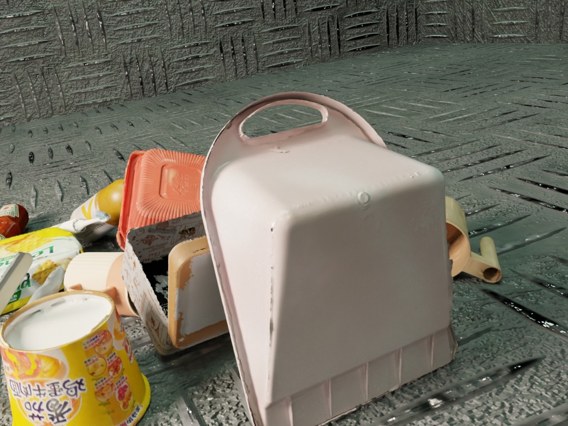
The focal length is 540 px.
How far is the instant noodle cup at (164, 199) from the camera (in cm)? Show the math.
Edges: (204, 156), (119, 247)
Actual size ≈ 18.5 cm
Size in pixels = √((204 - 119)² + (247 - 156)²) = 125 px
Depth = focal length · actual size / size in pixels = 540 · 18.5 / 125 = 79.9 cm
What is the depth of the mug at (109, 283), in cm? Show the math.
Edges: (72, 259), (138, 315)
Actual size ≈ 11.2 cm
Size in pixels = √((138 - 72)² + (315 - 259)²) = 87 px
Depth = focal length · actual size / size in pixels = 540 · 11.2 / 87 = 69.5 cm
